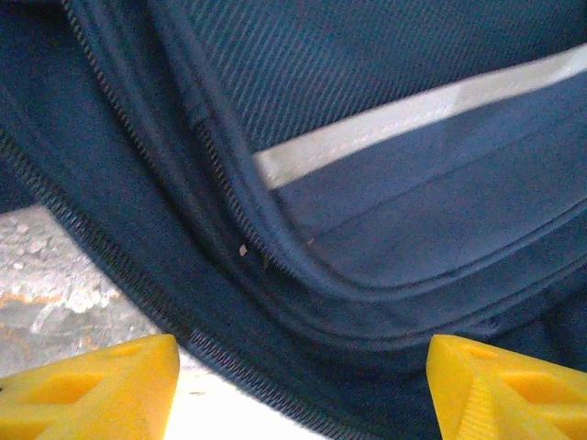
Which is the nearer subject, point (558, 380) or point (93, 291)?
point (558, 380)

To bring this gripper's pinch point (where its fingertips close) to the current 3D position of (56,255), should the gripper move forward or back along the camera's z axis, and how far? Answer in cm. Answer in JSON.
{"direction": "forward", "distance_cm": 3.8}

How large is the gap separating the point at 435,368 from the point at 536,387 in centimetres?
2.3

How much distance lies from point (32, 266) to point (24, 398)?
8.2 centimetres

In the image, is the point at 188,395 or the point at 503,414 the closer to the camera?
the point at 503,414

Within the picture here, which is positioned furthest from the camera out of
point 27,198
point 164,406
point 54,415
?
point 27,198

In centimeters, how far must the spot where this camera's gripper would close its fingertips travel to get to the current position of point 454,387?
3.7

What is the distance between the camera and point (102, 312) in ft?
0.450

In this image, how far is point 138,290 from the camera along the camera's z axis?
9.1 centimetres

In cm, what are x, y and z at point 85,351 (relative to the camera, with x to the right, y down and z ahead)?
(-7.8, 5.0, 13.6)

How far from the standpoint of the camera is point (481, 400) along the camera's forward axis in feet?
0.221

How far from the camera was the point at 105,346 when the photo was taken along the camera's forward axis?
0.138m

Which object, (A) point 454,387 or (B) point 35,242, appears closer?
(A) point 454,387

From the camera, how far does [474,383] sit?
7.0 cm

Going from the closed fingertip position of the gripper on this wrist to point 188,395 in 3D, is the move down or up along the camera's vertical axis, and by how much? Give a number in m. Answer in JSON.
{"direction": "down", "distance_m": 0.039}

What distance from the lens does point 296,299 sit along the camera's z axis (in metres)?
0.130

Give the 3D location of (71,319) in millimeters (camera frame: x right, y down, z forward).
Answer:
(-82, 37, 134)

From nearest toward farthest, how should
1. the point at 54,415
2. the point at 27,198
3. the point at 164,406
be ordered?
the point at 54,415, the point at 164,406, the point at 27,198

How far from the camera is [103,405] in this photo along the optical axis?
6.1cm

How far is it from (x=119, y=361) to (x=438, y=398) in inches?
2.94

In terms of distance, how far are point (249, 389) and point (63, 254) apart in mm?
86

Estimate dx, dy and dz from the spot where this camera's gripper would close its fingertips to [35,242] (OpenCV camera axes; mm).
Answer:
(-94, -26, 36)

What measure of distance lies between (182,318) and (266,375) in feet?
0.095

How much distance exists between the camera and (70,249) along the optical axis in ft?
0.435

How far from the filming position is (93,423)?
5.8cm

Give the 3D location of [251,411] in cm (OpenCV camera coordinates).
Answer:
(-1.8, 8.5, 15.9)

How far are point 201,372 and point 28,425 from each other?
0.316 feet
